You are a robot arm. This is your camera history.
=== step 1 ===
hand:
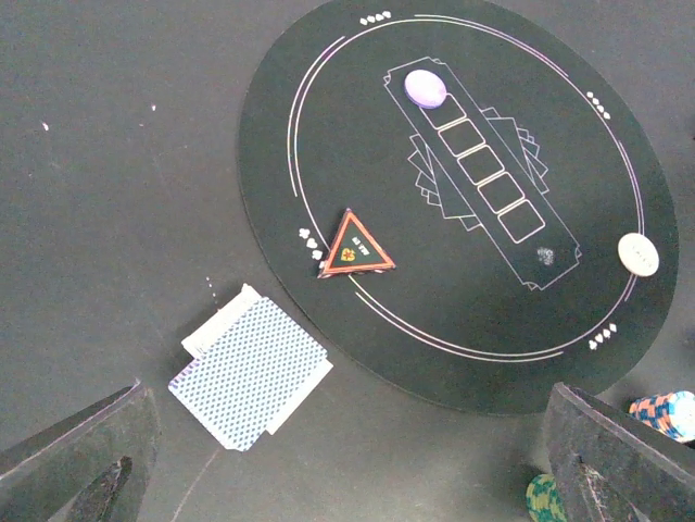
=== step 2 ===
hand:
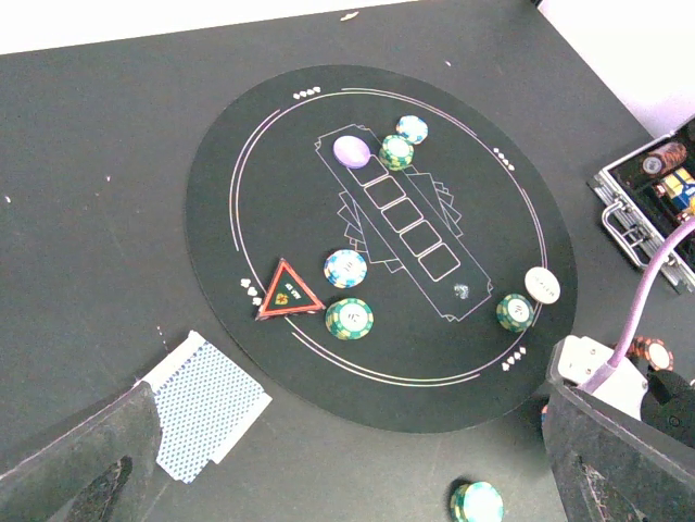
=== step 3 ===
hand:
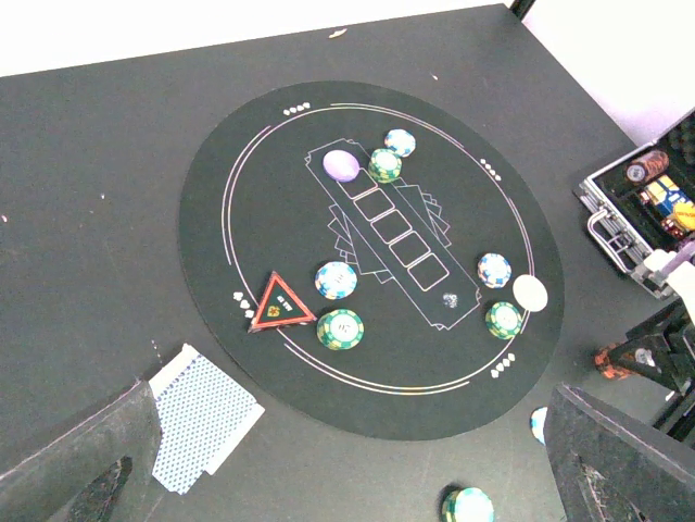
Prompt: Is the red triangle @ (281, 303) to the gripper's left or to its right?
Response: left

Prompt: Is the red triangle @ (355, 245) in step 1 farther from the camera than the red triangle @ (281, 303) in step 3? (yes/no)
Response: no

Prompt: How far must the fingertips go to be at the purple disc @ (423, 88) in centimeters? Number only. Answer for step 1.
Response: 42.2

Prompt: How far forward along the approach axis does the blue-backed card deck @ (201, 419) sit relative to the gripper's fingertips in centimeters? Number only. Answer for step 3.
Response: 18.1

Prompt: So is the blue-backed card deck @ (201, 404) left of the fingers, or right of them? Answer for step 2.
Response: left

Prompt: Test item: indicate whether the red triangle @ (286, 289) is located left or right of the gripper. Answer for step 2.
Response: left

